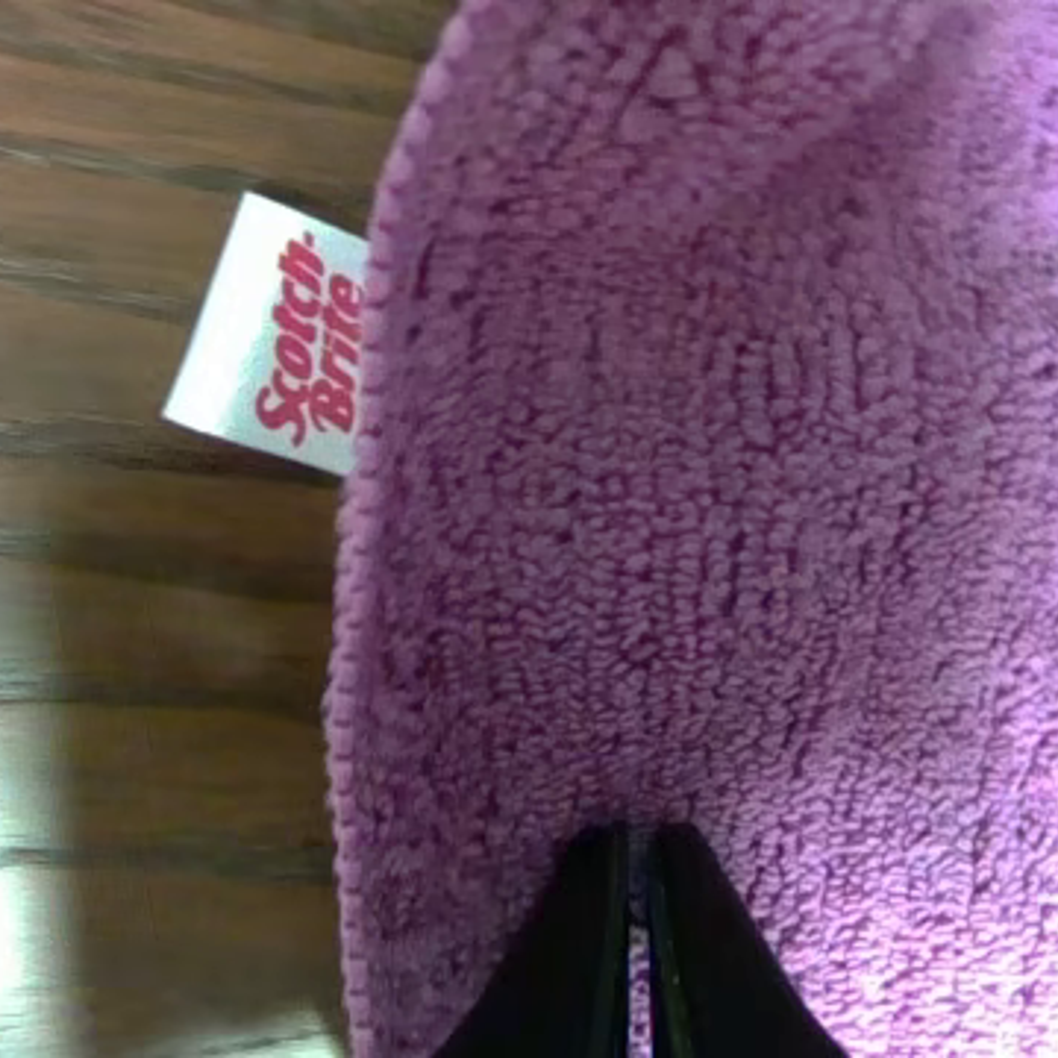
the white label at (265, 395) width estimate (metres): 0.013
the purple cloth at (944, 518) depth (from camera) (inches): 3.9
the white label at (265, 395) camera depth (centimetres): 8.2
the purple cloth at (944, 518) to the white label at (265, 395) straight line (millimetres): 67
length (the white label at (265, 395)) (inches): 0.8
